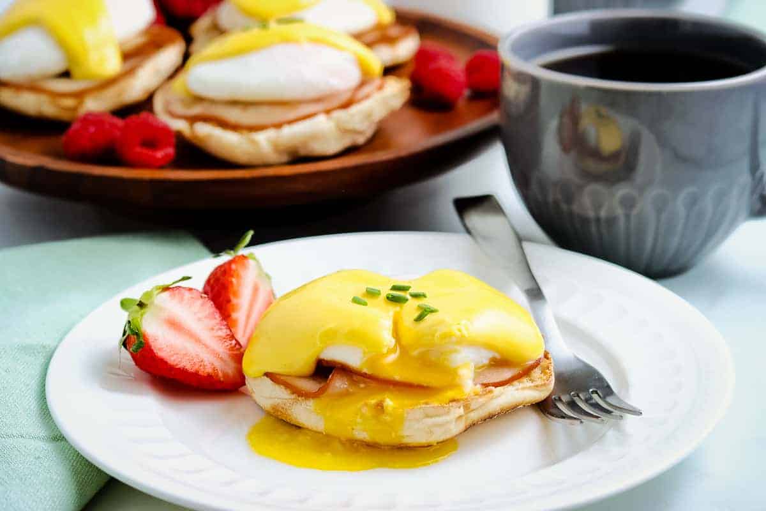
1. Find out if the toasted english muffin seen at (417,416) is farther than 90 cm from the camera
No.
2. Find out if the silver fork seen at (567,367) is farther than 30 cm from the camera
Yes.
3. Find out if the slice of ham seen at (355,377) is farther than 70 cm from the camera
No.
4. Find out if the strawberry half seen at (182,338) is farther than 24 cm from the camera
Yes.
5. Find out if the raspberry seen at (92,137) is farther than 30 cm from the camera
Yes.
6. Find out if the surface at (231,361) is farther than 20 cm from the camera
Yes.
